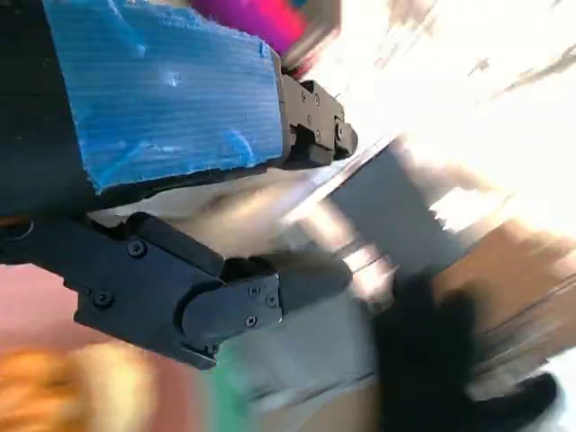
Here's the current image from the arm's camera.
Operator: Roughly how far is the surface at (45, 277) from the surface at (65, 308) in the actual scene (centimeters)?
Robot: About 3.9 cm apart.
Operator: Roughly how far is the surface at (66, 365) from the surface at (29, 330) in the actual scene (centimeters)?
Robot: About 4.2 cm apart.
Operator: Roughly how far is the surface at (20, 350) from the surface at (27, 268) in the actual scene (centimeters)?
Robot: About 5.8 cm apart.
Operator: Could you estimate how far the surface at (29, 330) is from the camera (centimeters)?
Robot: I'd estimate 26.6 cm.
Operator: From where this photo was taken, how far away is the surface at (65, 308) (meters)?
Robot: It's roughly 0.285 m from the lens.
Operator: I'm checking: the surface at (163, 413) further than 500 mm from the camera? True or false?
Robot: False
